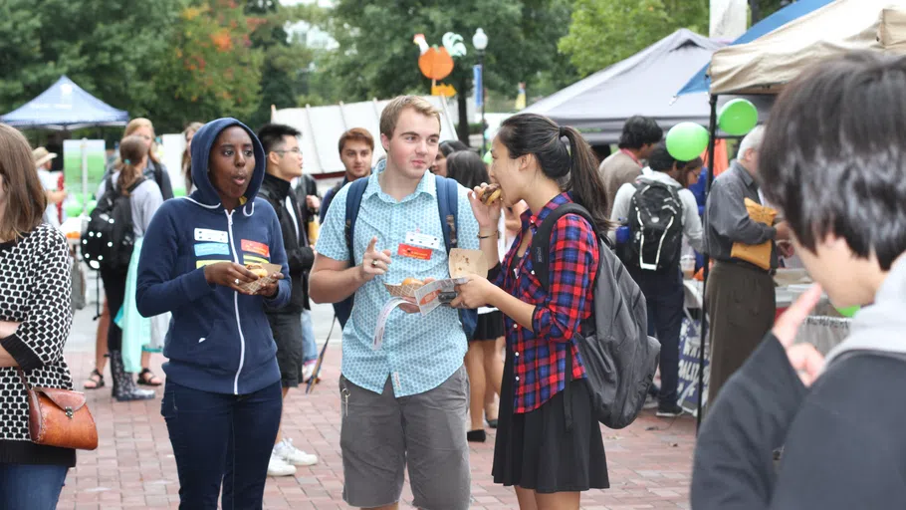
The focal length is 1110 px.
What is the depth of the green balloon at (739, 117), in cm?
807.0
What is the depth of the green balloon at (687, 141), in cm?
858.6
